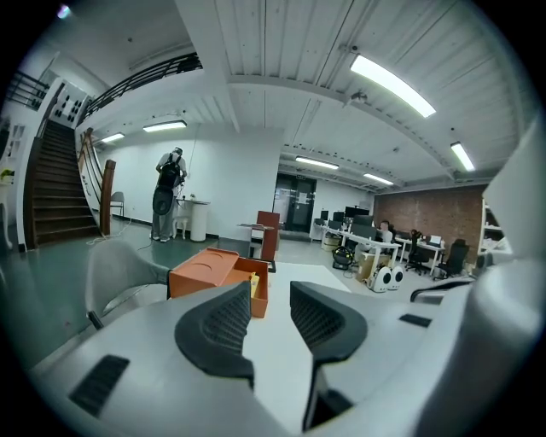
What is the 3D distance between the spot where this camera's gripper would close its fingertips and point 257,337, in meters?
0.230

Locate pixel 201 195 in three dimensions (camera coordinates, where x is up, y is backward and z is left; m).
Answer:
(0.529, -2.612, 1.570)

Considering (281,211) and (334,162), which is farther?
(281,211)

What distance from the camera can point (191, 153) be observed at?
8.262ft

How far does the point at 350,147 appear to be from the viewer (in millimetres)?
2802

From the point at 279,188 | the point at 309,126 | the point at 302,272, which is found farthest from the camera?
the point at 279,188

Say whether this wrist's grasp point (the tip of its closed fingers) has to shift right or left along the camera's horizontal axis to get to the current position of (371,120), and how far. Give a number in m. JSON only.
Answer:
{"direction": "right", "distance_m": 1.657}

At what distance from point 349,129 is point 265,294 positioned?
10.500 feet

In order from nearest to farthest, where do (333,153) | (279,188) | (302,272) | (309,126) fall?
(302,272), (309,126), (333,153), (279,188)

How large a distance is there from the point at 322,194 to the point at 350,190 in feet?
4.025

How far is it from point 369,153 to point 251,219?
358.4 cm

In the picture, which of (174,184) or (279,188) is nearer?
(174,184)

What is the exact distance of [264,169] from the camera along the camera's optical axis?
2720mm

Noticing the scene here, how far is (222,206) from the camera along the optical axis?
2.674 meters

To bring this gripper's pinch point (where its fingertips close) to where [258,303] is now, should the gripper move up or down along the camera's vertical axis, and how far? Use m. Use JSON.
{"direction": "down", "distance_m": 0.145}

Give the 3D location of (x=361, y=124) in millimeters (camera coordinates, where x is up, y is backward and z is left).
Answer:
(1834, -1865, -1706)

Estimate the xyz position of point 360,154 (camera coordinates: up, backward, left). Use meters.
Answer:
(1.821, -3.028, -2.481)

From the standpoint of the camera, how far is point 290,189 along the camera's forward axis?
14.822ft

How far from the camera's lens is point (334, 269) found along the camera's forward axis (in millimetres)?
2588

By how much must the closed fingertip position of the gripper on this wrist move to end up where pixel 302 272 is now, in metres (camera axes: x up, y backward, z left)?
(-0.212, -0.491, -0.137)

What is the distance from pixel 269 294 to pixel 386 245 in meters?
2.454

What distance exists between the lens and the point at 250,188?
2.712 m

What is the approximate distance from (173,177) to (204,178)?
0.966 m

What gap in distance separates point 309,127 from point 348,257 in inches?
115.92

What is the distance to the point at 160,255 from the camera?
1.418 metres

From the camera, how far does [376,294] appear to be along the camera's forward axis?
156.5 cm

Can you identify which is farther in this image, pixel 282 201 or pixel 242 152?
pixel 282 201
